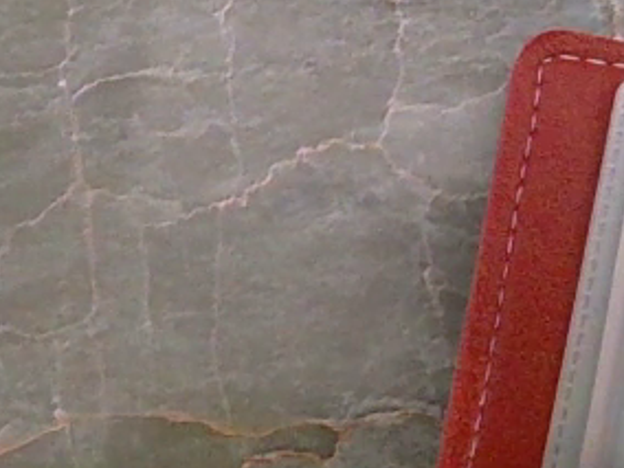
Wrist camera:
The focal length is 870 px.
1. Could you estimate how far pixel (60, 12) is from the camera (millimeters)? Tell me briefly.
Approximately 119mm.
2. Checking: how far is pixel (56, 324) from my camera right now (millimeters)? Tell me briefly.
Its depth is about 117mm.
3. From the camera, how far is pixel (422, 269) (millimeters)? Tell me briefly.
The camera is 108mm from pixel (422, 269).
4. dist pixel (56, 324) to pixel (600, 34) (millimeters)? Tell me briefly.
80mm
5. i need the depth for pixel (71, 282)
[millimeters] Tell me briefly.
It's 117mm away.
6. How far is pixel (600, 34) from where the picture was taken (millimeters)? Tell me briefly.
Approximately 105mm.
7. distance camera pixel (390, 244)
[millimeters] Tell me briefly.
The depth is 109mm.
8. What's the distance from my viewpoint to pixel (576, 58) (millimeters)? Tell me briefly.
I'd say 104mm.
